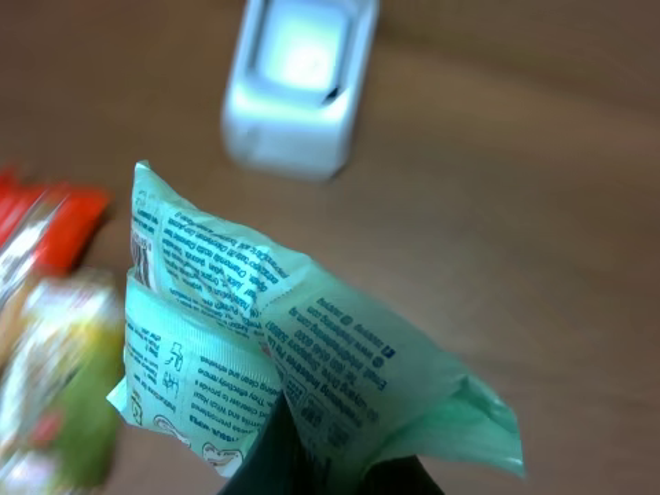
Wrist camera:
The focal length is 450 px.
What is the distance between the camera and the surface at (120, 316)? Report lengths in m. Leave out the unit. 0.302
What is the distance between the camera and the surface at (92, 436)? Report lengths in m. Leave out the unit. 0.284
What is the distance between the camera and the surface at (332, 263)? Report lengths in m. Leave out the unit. 0.344
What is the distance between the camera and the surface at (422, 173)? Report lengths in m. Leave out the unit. 0.371
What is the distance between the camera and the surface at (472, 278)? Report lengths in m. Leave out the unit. 0.340
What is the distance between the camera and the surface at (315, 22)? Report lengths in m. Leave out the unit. 0.321
